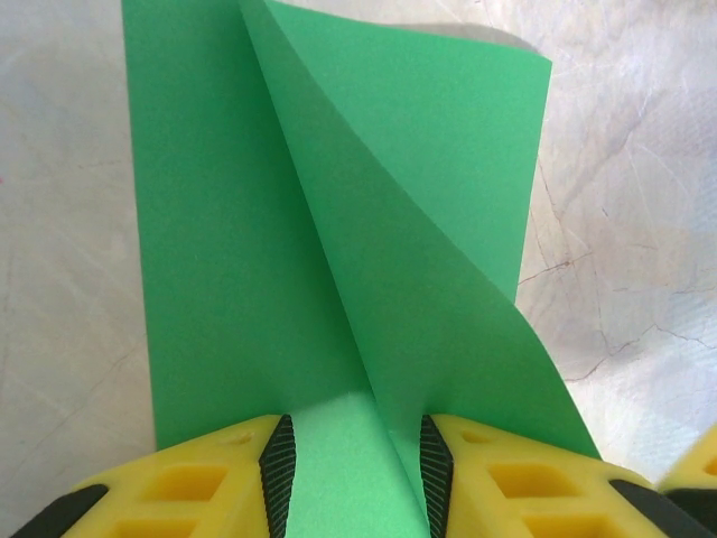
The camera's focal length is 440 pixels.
<question>how far away is the spot at x=370, y=415 from the camera in this shot
[m]</question>
<answer>0.104 m</answer>
<question>Guess how far the spot at x=493, y=480 is from the lens. [m]</question>
<answer>0.064 m</answer>
<question>Between the spot at x=508, y=197 and the spot at x=249, y=132, what's closest to the camera?</question>
<answer>the spot at x=249, y=132</answer>
<question>How far is the spot at x=105, y=107 from me, looking through this camera (m)?</question>
<answer>0.062 m</answer>
<question>I want to know how far the spot at x=132, y=475 is from the camera. [m]</question>
<answer>0.064 m</answer>
